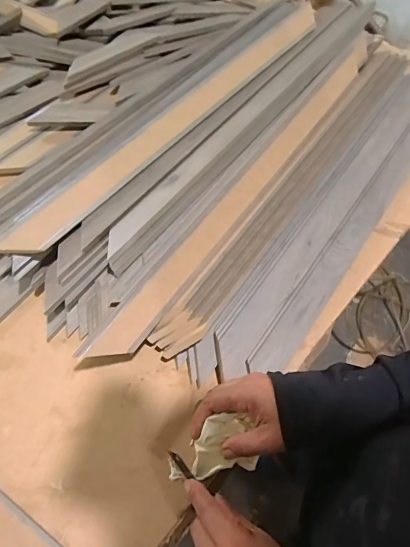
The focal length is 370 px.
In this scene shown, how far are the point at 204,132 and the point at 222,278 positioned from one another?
215mm

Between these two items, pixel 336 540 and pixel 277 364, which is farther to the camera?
pixel 277 364

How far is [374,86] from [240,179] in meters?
0.320

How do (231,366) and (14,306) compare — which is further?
(14,306)

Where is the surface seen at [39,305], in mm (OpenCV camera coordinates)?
(-208, 41, 463)

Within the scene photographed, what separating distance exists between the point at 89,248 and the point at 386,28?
2.096 m

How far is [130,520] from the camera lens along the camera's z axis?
1.154 feet

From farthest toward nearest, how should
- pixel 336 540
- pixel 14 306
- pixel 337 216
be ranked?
pixel 337 216
pixel 14 306
pixel 336 540

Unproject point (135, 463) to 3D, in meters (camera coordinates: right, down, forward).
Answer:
(-0.071, 0.196, 0.376)

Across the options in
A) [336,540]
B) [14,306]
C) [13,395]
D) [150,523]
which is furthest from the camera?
[14,306]

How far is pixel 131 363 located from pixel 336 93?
512 mm

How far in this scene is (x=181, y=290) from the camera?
0.426m

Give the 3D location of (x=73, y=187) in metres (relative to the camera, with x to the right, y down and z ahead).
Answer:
(-0.156, -0.100, 0.443)

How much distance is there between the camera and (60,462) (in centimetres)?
37.4

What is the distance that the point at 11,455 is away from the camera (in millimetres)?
375

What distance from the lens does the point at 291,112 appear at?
564 mm

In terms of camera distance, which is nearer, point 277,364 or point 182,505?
point 182,505

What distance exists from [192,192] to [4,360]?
297 millimetres

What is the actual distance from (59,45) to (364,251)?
632 millimetres

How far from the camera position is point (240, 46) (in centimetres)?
60.9

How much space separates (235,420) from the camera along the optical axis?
35.6 centimetres

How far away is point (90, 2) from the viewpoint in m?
0.722

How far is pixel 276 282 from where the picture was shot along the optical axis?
1.482ft
